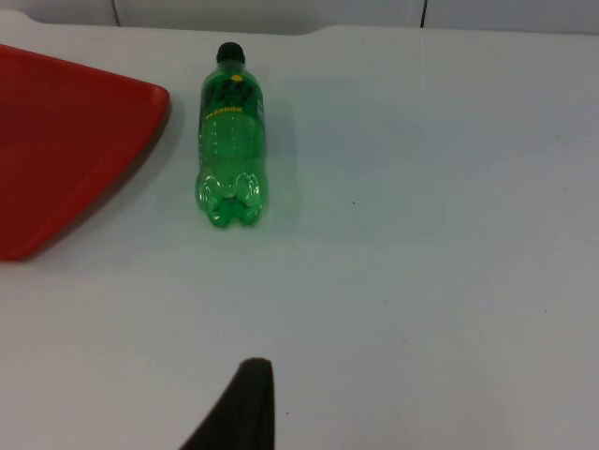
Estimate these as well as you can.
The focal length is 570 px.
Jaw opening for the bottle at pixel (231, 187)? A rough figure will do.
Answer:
6 centimeters
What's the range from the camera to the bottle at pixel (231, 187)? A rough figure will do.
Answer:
48 centimeters
